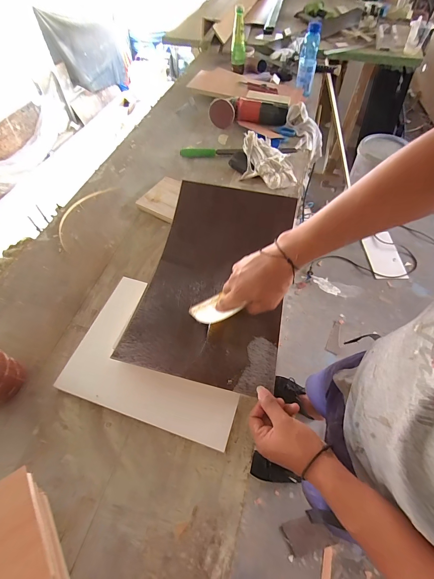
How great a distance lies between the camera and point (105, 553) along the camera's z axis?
14.60 inches

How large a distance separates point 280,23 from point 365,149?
83.7 cm

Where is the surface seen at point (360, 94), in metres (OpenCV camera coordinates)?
(0.761, -1.032, 1.485)

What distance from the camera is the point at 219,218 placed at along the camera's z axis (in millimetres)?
610

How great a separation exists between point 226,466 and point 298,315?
44.72 inches

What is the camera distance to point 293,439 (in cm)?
35.0

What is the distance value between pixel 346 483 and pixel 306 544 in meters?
0.933

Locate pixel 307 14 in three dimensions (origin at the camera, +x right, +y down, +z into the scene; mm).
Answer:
(443, -1350, 1381)

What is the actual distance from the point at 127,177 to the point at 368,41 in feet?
4.268

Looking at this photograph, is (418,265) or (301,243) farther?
(418,265)

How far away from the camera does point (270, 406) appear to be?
1.281 ft

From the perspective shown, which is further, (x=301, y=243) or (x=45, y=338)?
(x=45, y=338)

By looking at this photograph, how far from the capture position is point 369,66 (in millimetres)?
1308

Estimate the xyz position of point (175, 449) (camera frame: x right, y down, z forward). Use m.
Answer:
(-0.065, 0.246, 0.434)

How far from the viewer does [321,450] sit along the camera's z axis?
343mm

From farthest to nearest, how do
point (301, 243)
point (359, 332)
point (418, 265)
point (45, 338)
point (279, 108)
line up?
point (418, 265)
point (359, 332)
point (279, 108)
point (45, 338)
point (301, 243)

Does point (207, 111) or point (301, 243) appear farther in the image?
point (207, 111)

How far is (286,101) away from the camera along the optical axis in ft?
3.109

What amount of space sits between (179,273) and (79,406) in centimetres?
29.1

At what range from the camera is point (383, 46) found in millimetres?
1253

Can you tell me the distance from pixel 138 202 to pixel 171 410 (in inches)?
20.67

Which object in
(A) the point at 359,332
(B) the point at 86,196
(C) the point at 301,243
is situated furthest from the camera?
(A) the point at 359,332

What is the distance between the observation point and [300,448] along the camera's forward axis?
13.53 inches
